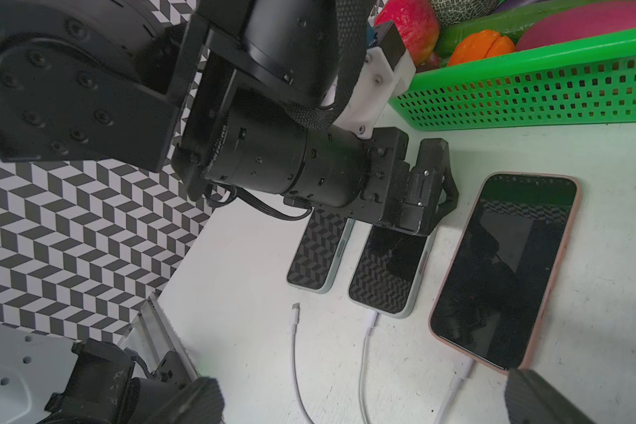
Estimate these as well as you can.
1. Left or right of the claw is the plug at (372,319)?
right
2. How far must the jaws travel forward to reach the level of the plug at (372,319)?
14.0 cm
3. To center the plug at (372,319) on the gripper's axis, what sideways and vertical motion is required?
3.2 cm to the right, then 11.6 cm down
